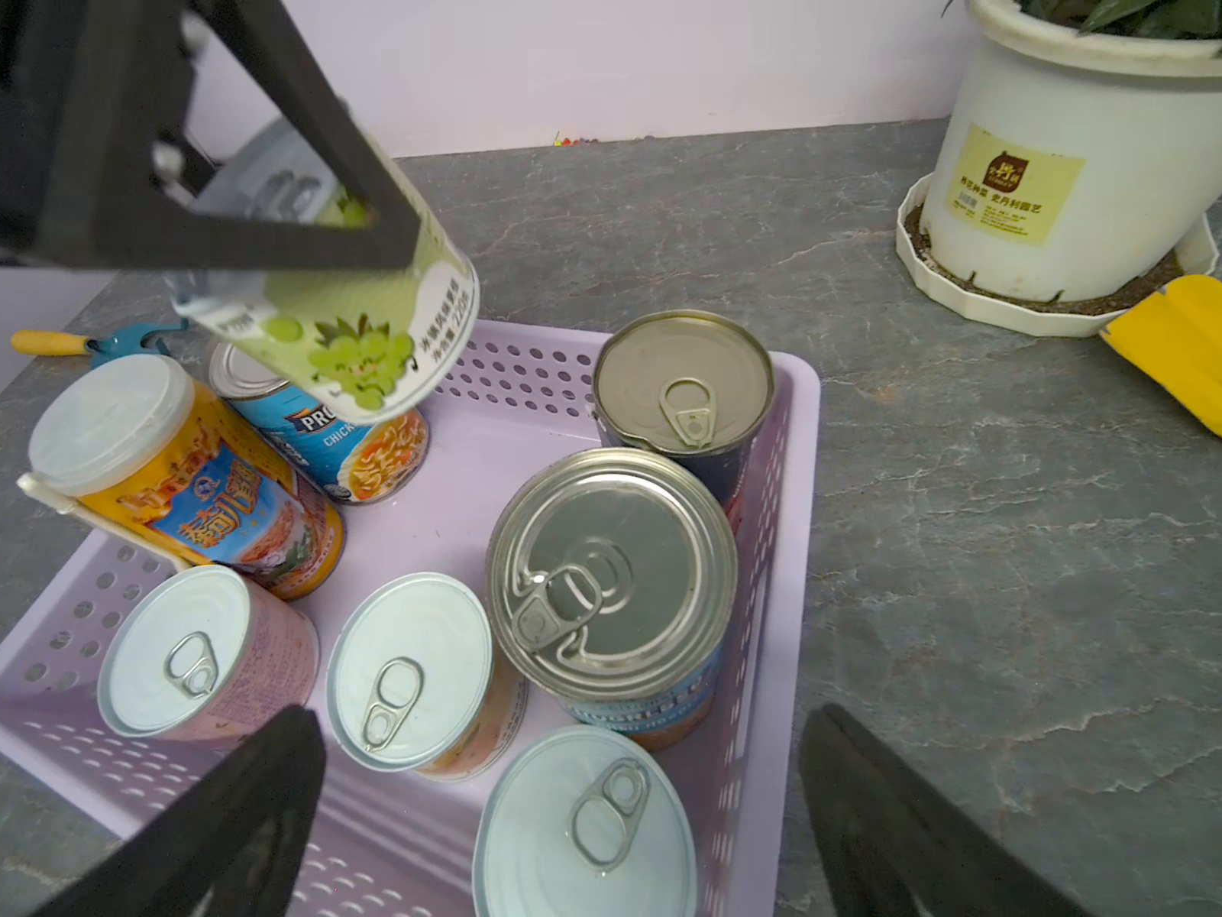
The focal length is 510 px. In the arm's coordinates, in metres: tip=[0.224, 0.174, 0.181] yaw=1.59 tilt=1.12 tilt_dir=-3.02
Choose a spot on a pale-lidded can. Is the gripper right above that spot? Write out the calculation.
Pale-lidded can: pixel (580, 817)
Going straight down, the gripper lands at: (620, 796)
Gap right in the picture: about -0.015 m
Gap up in the picture: about -0.006 m
Picture right, in the arm's axes = (cos(yaw), sin(yaw)) = (cos(1.59), sin(1.59)) = (-0.019, 1.000)
Picture up, in the arm's axes = (-sin(yaw), cos(yaw)) = (-1.000, -0.019)
Move = gap right * picture right + gap up * picture up = -0.015 * (-0.019, 1.000) + (-0.006) * (-1.000, -0.019) = (0.006, -0.015) m
Goal = tip + move = (0.224, 0.174) + (0.006, -0.015) = (0.230, 0.159) m
Distance to move = sqrt(0.006^2 + (-0.015)^2) = 0.016 m
Lined up (within 0.02 m)? 0.016 < 0.02, so yes
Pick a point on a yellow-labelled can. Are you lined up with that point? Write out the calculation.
Yellow-labelled can: pixel (192, 484)
Going straight down, the gripper lands at: (620, 796)
Gap right in the picture: about -0.184 m
Gap up in the picture: about 0.110 m
Picture right, in the arm's axes = (cos(yaw), sin(yaw)) = (cos(1.59), sin(1.59)) = (-0.019, 1.000)
Picture up, in the arm's axes = (-sin(yaw), cos(yaw)) = (-1.000, -0.019)
Move = gap right * picture right + gap up * picture up = -0.184 * (-0.019, 1.000) + 0.110 * (-1.000, -0.019) = (-0.107, -0.186) m
Goal = tip + move = (0.224, 0.174) + (-0.107, -0.186) = (0.117, -0.012) m
Distance to move = sqrt((-0.107)^2 + (-0.186)^2) = 0.215 m
Lined up (within 0.02 m)? 0.215 >= 0.02, so no
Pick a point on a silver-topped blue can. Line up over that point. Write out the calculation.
Silver-topped blue can: pixel (612, 587)
Going straight down, the gripper lands at: (620, 796)
Gap right in the picture: about 0.005 m
Gap up in the picture: about 0.052 m
Picture right, in the arm's axes = (cos(yaw), sin(yaw)) = (cos(1.59), sin(1.59)) = (-0.019, 1.000)
Picture up, in the arm's axes = (-sin(yaw), cos(yaw)) = (-1.000, -0.019)
Move = gap right * picture right + gap up * picture up = 0.005 * (-0.019, 1.000) + 0.052 * (-1.000, -0.019) = (-0.052, 0.004) m
Goal = tip + move = (0.224, 0.174) + (-0.052, 0.004) = (0.172, 0.178) m
Distance to move = sqrt((-0.052)^2 + 0.004^2) = 0.052 m
Lined up before the move (within 0.02 m)? 0.052 >= 0.02, so no
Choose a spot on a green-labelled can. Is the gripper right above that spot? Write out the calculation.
Green-labelled can: pixel (357, 334)
Going straight down, the gripper lands at: (620, 796)
Gap right in the picture: about -0.052 m
Gap up in the picture: about 0.090 m
Picture right, in the arm's axes = (cos(yaw), sin(yaw)) = (cos(1.59), sin(1.59)) = (-0.019, 1.000)
Picture up, in the arm's axes = (-sin(yaw), cos(yaw)) = (-1.000, -0.019)
Move = gap right * picture right + gap up * picture up = -0.052 * (-0.019, 1.000) + 0.090 * (-1.000, -0.019) = (-0.089, -0.054) m
Goal = tip + move = (0.224, 0.174) + (-0.089, -0.054) = (0.135, 0.120) m
Distance to move = sqrt((-0.089)^2 + (-0.054)^2) = 0.104 m
Lined up (within 0.02 m)? 0.104 >= 0.02, so no
